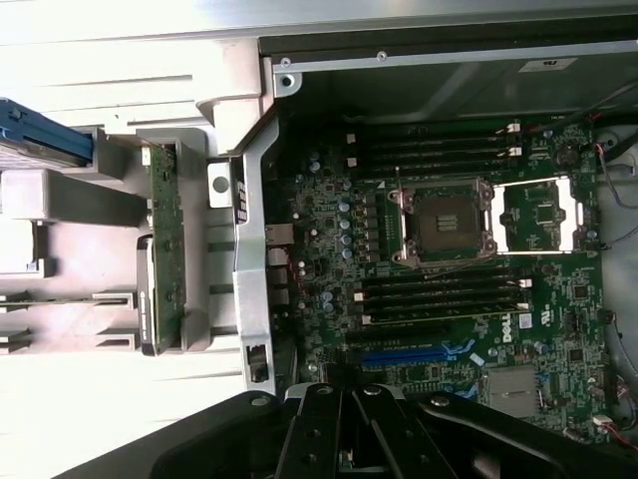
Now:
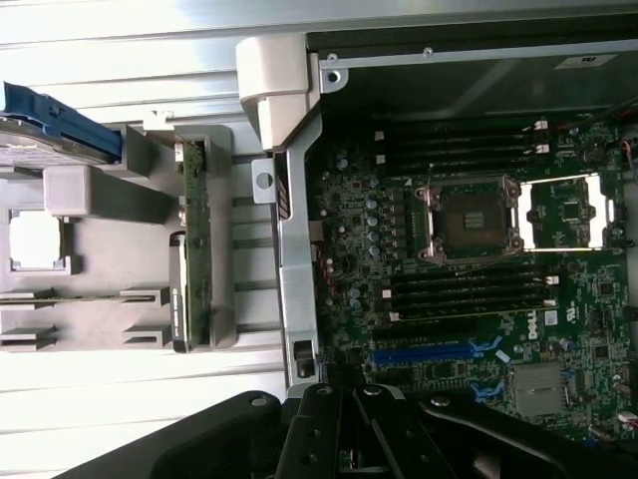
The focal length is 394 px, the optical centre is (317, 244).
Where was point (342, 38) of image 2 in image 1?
[296, 42]
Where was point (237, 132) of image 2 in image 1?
[211, 134]
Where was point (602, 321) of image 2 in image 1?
[576, 324]
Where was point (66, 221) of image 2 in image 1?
[39, 223]
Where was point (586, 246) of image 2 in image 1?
[558, 249]
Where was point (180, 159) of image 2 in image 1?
[147, 162]
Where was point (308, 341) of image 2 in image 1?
[262, 346]
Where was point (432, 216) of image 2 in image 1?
[405, 218]
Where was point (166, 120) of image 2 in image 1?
[129, 124]
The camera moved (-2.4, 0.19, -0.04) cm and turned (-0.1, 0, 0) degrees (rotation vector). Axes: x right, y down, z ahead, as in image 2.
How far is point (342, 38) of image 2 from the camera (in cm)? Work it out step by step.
In image 1: (296, 42)
Lens distortion: small
Corrected for the turn = (296, 42) rotated by (0.1, 0, 0) degrees = (296, 41)
Parallax in x = 296 - 342 = -46 px
Pixels from centre = 296 - 317 = -21 px
Depth = (focal length · move right - pixels from centre · move ahead) / parallax = (394 · (-2.4) - (-21) · (-0.04)) / (-46) = (-945.6 - 0.84) / (-46) = -946.44 / (-46) = 20.6 cm
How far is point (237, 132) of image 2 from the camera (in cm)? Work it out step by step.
In image 1: (211, 134)
Lens distortion: small
Corrected for the turn = (211, 134) rotated by (0.1, 0, 0) degrees = (211, 133)
Parallax in x = 211 - 237 = -26 px
Pixels from centre = 211 - 317 = -106 px
Depth = (focal length · move right - pixels from centre · move ahead) / parallax = (394 · (-2.4) - (-106) · (-0.04)) / (-26) = (-945.6 - 4.24) / (-26) = -949.84 / (-26) = 36.5 cm
